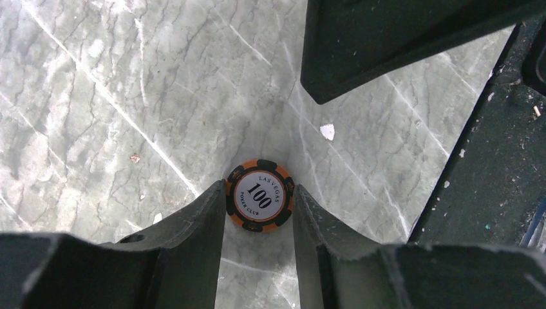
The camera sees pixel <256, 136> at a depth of 16 cm.
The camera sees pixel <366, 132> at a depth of 16 cm.
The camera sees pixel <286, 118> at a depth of 16 cm.
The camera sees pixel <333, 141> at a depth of 16 cm.
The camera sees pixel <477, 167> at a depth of 17 cm.
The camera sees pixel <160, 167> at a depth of 15 cm.
